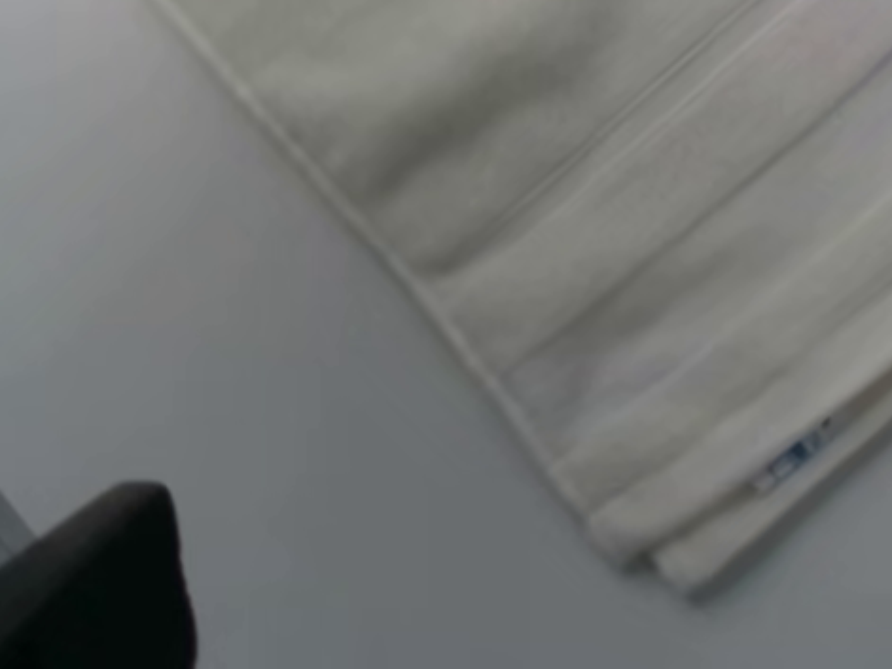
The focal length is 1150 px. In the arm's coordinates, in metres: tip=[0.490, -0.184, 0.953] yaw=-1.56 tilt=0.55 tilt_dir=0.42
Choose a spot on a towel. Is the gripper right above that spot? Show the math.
Towel: pixel (724, 80)
Where the gripper would land: (754, 400)
Error right in the picture ≈ -0.008 m
Error up in the picture ≈ 0.092 m
Picture right, in the arm's axes = (cos(yaw), sin(yaw)) = (cos(-1.56), sin(-1.56)) = (0.011, -1.000)
Picture up, in the arm's axes = (-sin(yaw), cos(yaw)) = (1.000, 0.011)
Move = error right × picture right + error up × picture up = -0.008 × (0.011, -1.000) + 0.092 × (1.000, 0.011) = (0.092, 0.009) m
Goal = tip + move = (0.490, -0.184) + (0.092, 0.009) = (0.582, -0.175) m
Length of the move = √(0.092² + 0.009²) = 0.092 m
Lined up (within 0.02 m)? 0.092 ≥ 0.02, so no
